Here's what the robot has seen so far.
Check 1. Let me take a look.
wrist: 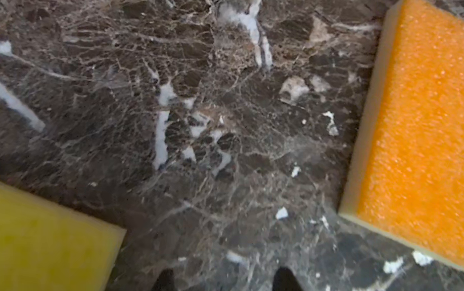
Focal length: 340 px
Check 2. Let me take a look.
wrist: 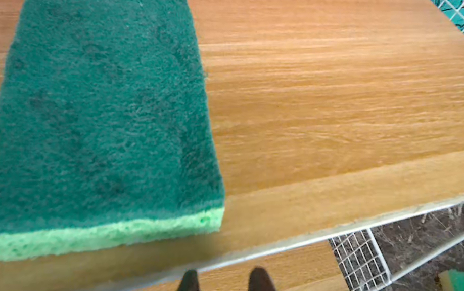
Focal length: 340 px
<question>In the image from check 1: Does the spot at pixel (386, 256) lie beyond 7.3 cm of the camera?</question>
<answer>yes</answer>
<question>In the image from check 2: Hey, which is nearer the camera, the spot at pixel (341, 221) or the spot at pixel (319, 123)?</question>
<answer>I'd say the spot at pixel (341, 221).</answer>
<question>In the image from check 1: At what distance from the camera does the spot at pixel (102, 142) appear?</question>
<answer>About 16 cm.</answer>
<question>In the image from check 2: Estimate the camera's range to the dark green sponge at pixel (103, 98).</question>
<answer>That's 11 cm.</answer>
